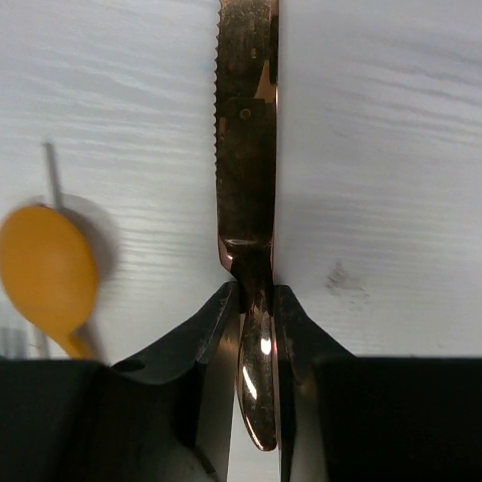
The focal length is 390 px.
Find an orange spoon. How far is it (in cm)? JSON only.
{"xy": [47, 267], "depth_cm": 13.0}
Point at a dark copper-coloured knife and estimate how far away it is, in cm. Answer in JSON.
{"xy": [246, 121], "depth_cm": 11.3}
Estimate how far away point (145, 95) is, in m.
0.114
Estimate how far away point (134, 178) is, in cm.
12.6
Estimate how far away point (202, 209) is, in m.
0.132
